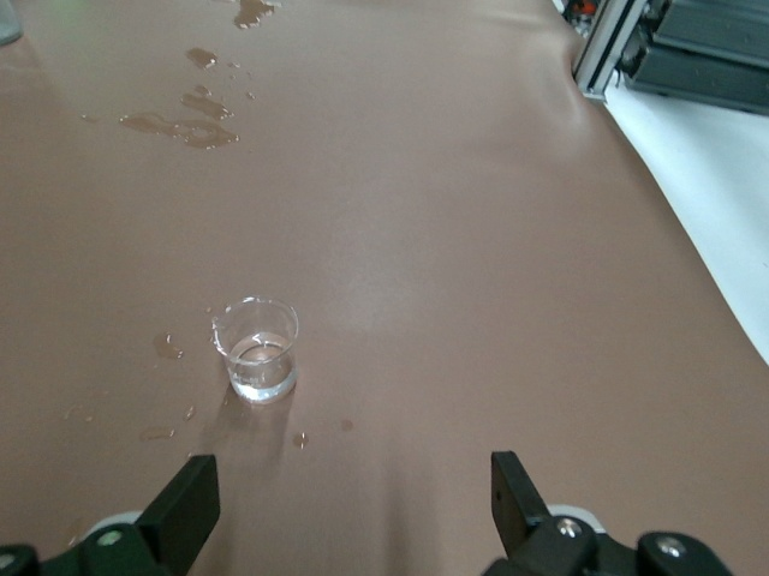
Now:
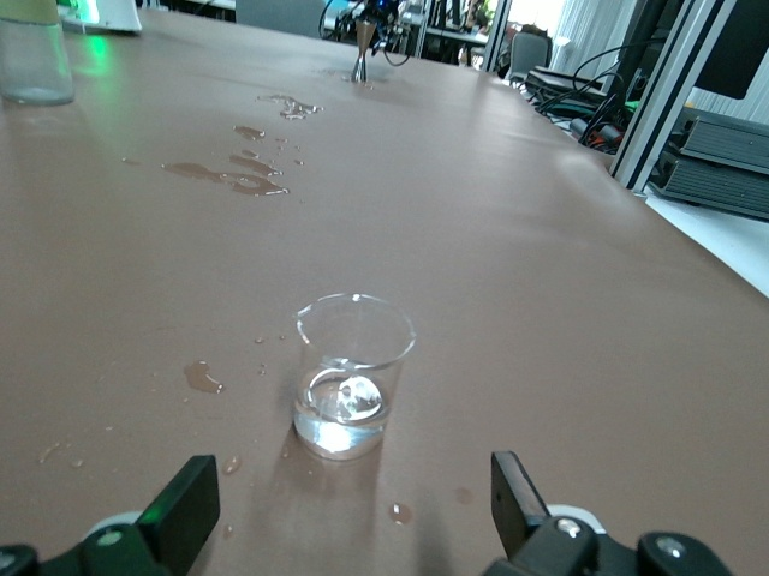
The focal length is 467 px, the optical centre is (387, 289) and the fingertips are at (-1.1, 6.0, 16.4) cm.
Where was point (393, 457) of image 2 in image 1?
[302, 399]
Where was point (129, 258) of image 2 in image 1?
[100, 238]
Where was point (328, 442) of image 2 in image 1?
[252, 395]
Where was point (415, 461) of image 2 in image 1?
[317, 401]
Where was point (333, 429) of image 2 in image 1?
[251, 391]
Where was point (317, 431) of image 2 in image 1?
[244, 388]
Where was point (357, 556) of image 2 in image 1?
[269, 472]
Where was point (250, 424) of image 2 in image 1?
[202, 381]
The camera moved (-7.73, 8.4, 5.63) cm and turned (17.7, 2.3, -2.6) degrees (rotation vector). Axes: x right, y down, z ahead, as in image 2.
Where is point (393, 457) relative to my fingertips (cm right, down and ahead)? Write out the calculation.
Same point in image 1: (302, 399)
Lens distortion: small
Without the rotation = (302, 399) rotated by (-17.7, -2.3, 2.6) degrees = (260, 566)
Shift in x = 260 - 393 = -133 px
Pixels from centre = 260 - 387 = -127 px
Depth = (focal length · move right - pixels from centre · move ahead) / shift = (467 · (-7.73) - (-127) · 5.63) / (-133) = (-3609.91 - (-715.01)) / (-133) = -2894.9 / (-133) = 21.8 cm
Right of the camera = (x - centre x) · depth / focal length = (393 - 387) · 21.8 / 467 = 0.3 cm
Down from the camera = (y - centre y) · depth / focal length = (457 - 289) · 21.8 / 467 = 7.8 cm
From the fingertips = (right, down, depth) - fingertips = (0.3, 7.8, 21.8) - (-1.1, 6.0, 16.4) = (1.4, 1.8, 5.4) cm
Between the fingers? no
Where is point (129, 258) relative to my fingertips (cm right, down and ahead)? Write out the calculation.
Same point in image 1: (100, 238)
Lens distortion: small
Without the rotation = (100, 238) rotated by (-17.7, -2.3, 2.6) degrees = (70, 370)
Shift in y = 370 - 258 = 112 px
Pixels from centre = 370 - 289 = 81 px
Depth = (focal length · move down - pixels from centre · move ahead) / shift = (467 · 8.4 - 81 · 5.63) / 112 = (3922.8 - 456.03) / 112 = 3466.77 / 112 = 31.0 cm
Right of the camera ≈ -17.4 cm
Down from the camera ≈ -2.1 cm
From the fingertips = (right, down, depth) - fingertips = (-17.4, -2.1, 31.0) - (-1.1, 6.0, 16.4) = (-16.3, -8.1, 14.6) cm
Between the fingers? no
